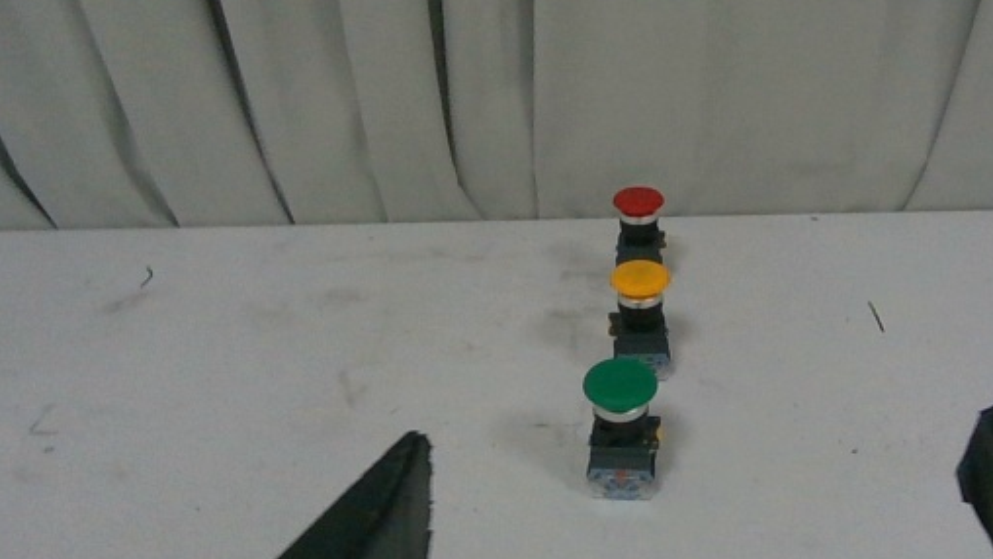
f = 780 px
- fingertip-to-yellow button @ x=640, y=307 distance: 0.382 m
